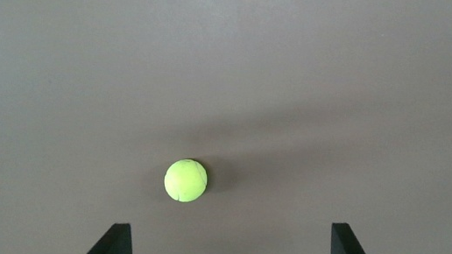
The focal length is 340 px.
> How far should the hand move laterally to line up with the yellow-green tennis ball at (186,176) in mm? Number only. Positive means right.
-95
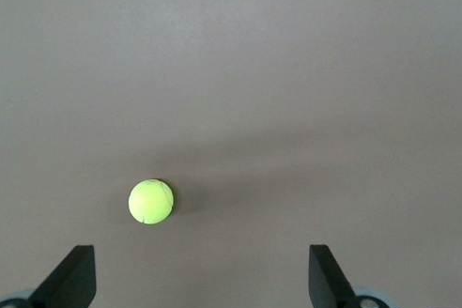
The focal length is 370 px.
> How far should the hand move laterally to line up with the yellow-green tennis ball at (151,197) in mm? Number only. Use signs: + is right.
-100
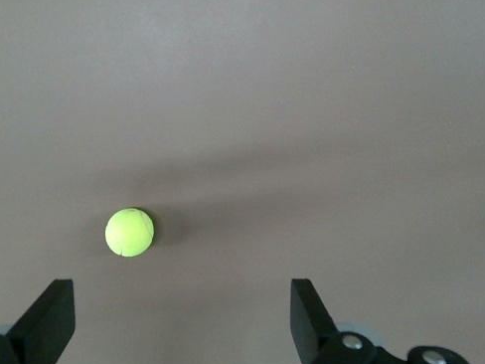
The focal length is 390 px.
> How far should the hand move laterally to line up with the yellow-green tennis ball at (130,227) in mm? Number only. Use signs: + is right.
-95
